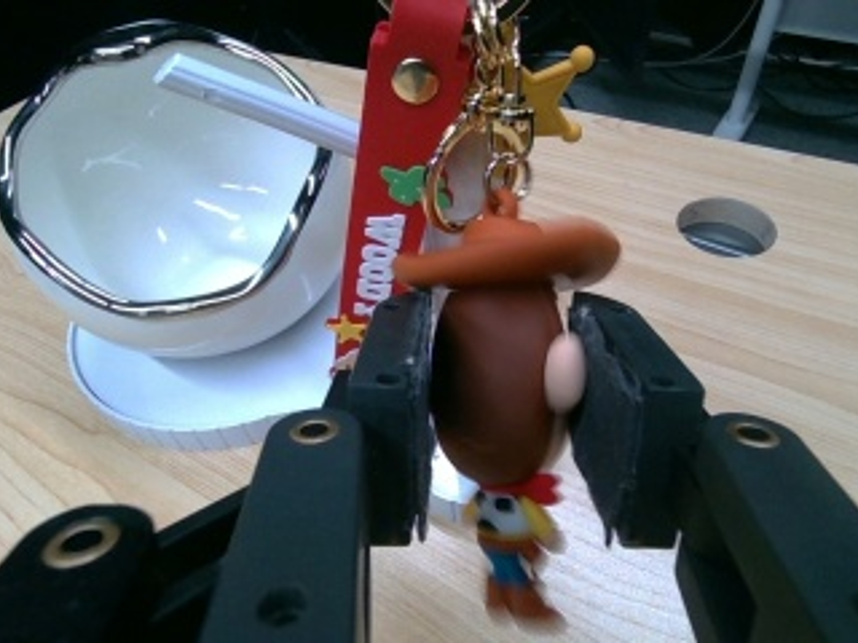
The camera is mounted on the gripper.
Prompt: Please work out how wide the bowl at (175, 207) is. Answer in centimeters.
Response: 13.1 cm

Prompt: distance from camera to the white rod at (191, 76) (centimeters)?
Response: 10.5 cm

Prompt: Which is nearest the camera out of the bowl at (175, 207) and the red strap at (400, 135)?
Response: The red strap

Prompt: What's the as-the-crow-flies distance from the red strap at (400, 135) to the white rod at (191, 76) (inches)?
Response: 1.6 in

